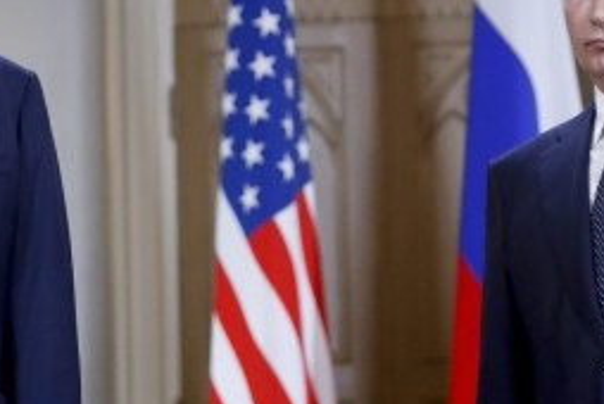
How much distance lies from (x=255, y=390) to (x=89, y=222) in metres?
1.03

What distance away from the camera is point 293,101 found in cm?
422

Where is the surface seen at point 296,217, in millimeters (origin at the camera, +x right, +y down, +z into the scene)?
(-14, 35, 4165)

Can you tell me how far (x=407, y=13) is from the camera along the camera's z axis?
502 cm

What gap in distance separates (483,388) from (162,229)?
2400mm

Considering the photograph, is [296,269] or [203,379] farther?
[203,379]

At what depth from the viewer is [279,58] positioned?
4231 millimetres

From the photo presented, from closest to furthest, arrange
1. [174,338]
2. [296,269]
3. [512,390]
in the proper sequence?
[512,390], [296,269], [174,338]

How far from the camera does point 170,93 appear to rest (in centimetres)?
496

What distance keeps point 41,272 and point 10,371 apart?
0.14 m

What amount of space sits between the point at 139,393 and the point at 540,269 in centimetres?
251

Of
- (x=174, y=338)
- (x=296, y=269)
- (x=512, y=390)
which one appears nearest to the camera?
(x=512, y=390)

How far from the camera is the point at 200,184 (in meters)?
4.99

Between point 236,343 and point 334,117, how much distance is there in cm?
108

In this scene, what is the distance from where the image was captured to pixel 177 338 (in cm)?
492

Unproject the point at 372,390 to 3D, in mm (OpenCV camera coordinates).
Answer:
(190, 513, 4948)

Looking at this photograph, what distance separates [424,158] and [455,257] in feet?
0.93

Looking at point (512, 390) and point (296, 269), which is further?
point (296, 269)

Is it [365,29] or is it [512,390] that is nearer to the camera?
[512,390]

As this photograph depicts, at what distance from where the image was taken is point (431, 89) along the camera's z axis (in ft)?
16.4

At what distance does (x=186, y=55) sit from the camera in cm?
500

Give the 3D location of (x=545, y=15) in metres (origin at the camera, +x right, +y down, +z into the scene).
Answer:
(0.56, -0.43, 4.22)

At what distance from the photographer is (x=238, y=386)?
4071 millimetres
